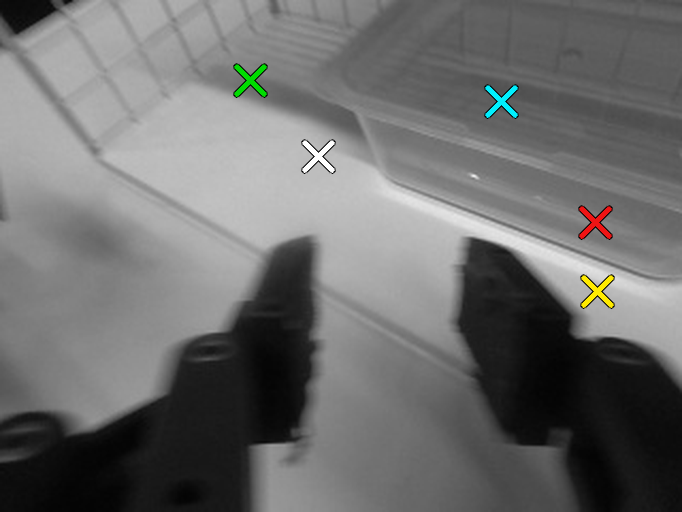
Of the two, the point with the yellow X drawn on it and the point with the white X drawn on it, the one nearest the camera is the point with the yellow X drawn on it.
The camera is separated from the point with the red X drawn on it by 0.15m.
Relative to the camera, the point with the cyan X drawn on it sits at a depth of 0.22m.
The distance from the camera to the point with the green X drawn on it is 0.27m.
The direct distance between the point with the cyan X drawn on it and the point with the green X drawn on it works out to 0.14m.
